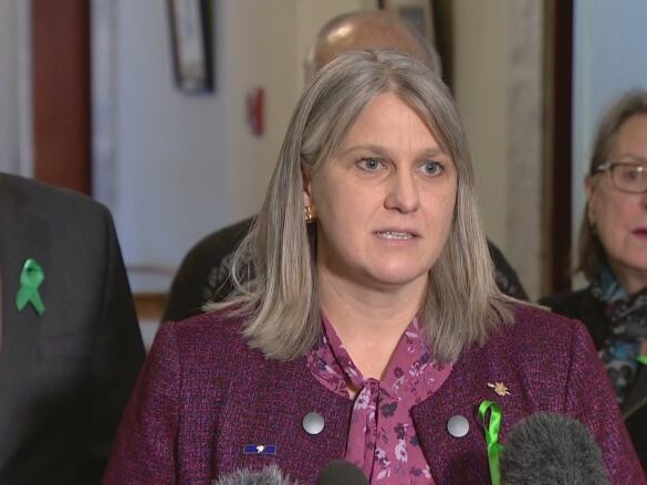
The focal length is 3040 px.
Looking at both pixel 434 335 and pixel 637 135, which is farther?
pixel 637 135

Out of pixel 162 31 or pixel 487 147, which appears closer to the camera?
pixel 487 147

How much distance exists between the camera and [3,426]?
5330mm

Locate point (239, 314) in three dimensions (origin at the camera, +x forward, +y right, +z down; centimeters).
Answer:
(477, -13, 11)

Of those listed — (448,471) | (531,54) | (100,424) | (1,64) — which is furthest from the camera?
(1,64)

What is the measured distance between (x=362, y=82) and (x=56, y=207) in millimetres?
1311

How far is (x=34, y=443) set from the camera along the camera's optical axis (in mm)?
5443

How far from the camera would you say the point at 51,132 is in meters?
16.1

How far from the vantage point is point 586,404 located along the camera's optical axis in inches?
180

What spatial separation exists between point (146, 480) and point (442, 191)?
615 millimetres

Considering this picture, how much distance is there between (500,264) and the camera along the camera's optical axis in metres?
6.36

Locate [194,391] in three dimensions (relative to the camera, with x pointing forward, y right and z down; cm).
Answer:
(457, -19, 22)

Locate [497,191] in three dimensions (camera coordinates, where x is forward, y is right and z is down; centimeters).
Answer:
(922, 53, -15)

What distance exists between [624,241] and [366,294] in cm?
185

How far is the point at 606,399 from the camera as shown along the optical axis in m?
4.61

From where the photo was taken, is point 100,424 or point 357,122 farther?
point 100,424

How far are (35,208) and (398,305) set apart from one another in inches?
46.1

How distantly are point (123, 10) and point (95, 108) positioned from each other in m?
0.65

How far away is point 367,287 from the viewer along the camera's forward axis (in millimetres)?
4644

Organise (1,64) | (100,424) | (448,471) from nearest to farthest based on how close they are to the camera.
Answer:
(448,471), (100,424), (1,64)

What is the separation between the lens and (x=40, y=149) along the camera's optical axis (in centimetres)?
1606

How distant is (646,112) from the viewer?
655 centimetres

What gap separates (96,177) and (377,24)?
1027cm
